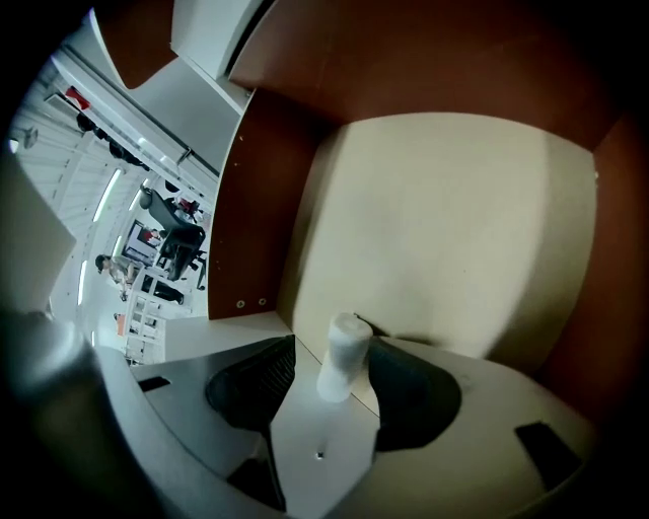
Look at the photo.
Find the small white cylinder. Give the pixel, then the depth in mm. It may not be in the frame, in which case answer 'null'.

<343, 356>, 102 mm

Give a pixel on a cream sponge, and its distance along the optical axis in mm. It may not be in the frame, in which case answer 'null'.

null

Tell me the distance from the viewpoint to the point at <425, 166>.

The depth of the point at <425, 166> is 97 mm.

